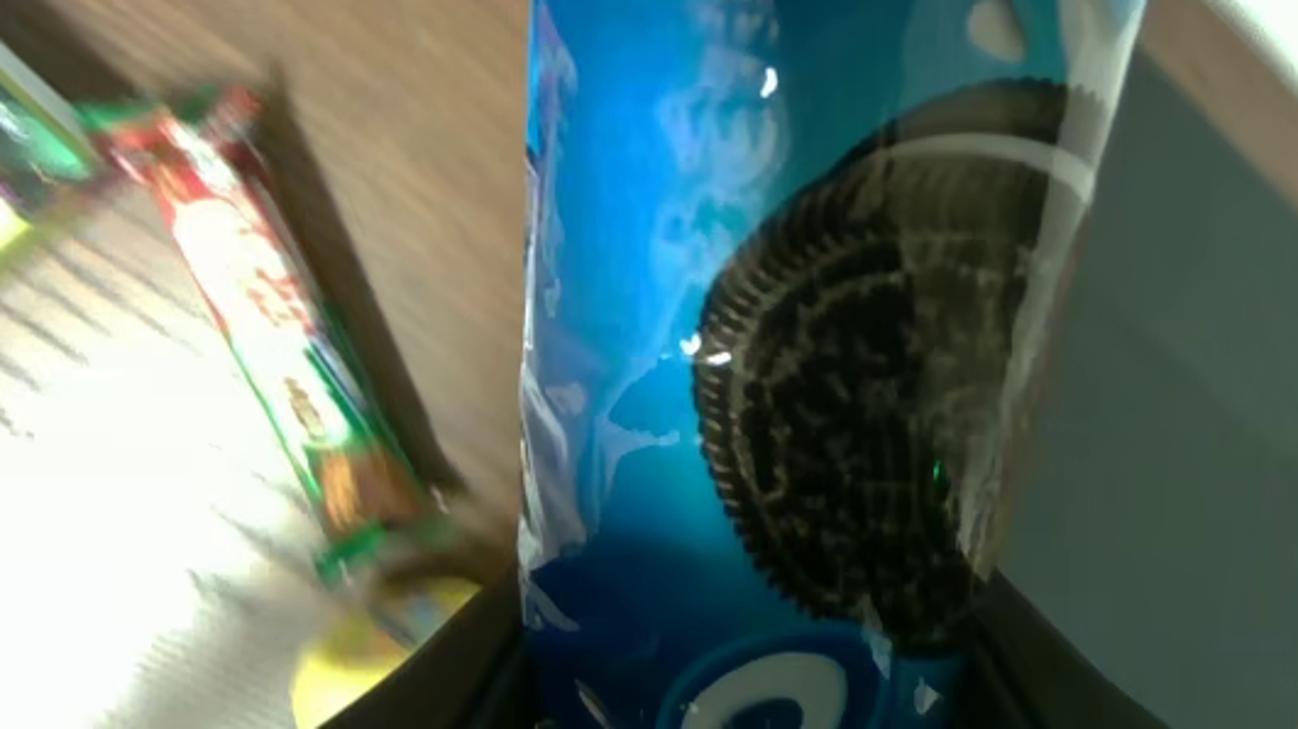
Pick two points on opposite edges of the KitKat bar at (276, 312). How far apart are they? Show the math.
Real span: about 13.2 cm
Edges: (169, 108), (392, 532)
Span in pixels = sqrt((392 - 169)^2 + (532 - 108)^2) = 479 px
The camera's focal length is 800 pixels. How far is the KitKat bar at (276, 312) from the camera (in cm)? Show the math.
Distance from the camera = focal length * real span / span in pixels = 800 * 13.2 / 479 = 22.0 cm
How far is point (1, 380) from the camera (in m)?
0.219
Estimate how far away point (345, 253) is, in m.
0.235
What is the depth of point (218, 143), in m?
0.209
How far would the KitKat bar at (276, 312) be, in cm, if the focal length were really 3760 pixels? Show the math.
Distance from the camera = focal length * real span / span in pixels = 3760 * 13.2 / 479 = 103.6 cm
